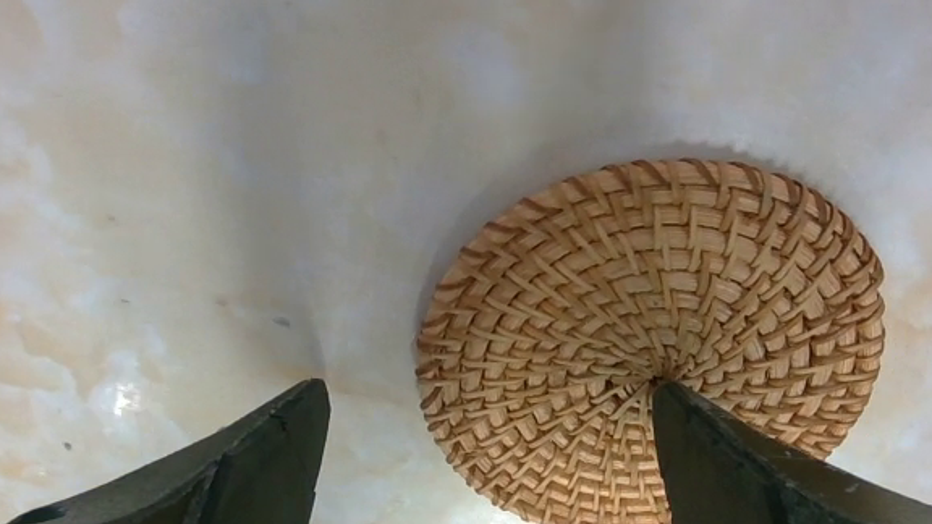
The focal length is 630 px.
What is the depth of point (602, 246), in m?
0.133
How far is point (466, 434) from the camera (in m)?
0.157
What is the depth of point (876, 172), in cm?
12.6
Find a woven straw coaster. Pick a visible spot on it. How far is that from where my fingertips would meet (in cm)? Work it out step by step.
Where the fingertips would meet: pixel (489, 399), depth ≈ 14.9 cm
Woven straw coaster: pixel (715, 277), depth ≈ 13.5 cm
Ahead = object depth − fingertip depth = 13.5 − 14.9 = -1.4 cm
Right of the fingertips ≈ 4.8 cm
Down from the fingertips ≈ -2.8 cm
Total distance = √(ahead² + right² + down²) = √((-1.4)² + 4.8² + (-2.8)²) = 5.7 cm
